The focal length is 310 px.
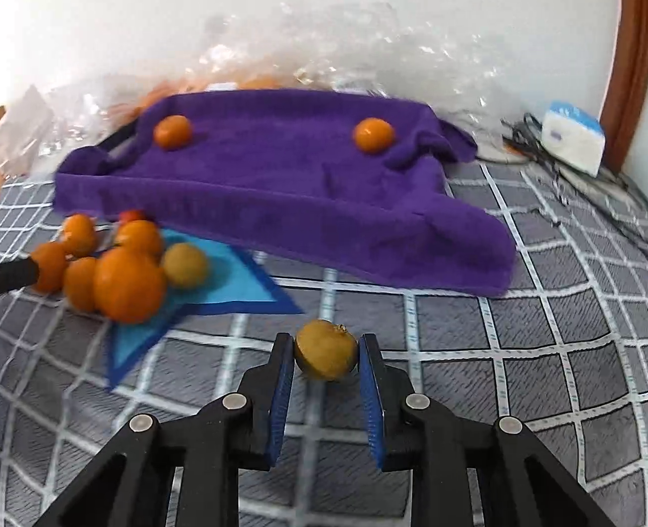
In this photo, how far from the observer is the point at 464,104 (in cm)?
32.9

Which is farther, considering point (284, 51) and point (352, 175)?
point (284, 51)

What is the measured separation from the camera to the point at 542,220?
18.9cm

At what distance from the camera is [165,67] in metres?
0.419

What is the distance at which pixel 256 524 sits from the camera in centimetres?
8.3

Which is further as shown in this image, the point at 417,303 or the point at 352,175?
the point at 352,175

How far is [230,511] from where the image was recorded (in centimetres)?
4.5

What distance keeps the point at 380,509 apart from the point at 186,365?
106 mm

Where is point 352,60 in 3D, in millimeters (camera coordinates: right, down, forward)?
(35, -258, 332)

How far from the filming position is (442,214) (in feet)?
0.478

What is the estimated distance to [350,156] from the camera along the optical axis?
24.9 cm

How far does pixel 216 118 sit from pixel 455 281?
317mm

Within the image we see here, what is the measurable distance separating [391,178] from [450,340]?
0.405ft

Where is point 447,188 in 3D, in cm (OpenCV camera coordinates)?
(9.7, -5.9, 22.5)

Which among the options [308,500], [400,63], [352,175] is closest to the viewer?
[308,500]

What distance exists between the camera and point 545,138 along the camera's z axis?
0.287 metres

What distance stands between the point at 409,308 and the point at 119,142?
1.111ft
